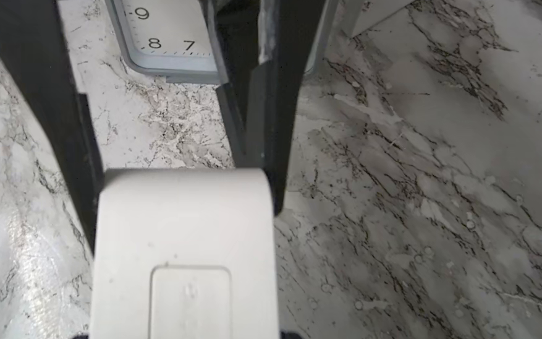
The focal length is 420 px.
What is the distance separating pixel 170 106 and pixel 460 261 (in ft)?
0.72

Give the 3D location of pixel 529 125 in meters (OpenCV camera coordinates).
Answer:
(0.175, -0.032, 0.335)

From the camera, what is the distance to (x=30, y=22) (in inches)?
2.80

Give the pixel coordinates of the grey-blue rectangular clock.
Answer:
(164,36)

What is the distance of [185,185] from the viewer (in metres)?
0.10

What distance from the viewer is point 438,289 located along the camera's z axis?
11.42 inches

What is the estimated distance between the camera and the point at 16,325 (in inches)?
9.96

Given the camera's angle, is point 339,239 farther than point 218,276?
Yes

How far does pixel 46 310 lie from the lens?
0.26 m

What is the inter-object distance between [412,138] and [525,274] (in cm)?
9.8

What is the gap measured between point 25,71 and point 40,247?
238 mm

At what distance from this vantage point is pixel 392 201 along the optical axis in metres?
0.31

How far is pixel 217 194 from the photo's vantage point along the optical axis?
0.324ft

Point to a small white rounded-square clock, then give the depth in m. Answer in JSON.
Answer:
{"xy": [184, 279], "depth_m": 0.092}

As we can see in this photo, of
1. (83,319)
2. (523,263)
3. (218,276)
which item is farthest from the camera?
(523,263)

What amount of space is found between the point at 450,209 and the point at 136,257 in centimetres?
26.1

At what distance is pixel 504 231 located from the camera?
307 mm

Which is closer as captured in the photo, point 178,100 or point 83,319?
point 83,319

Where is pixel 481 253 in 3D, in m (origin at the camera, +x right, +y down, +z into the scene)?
(0.126, 0.046, 0.300)
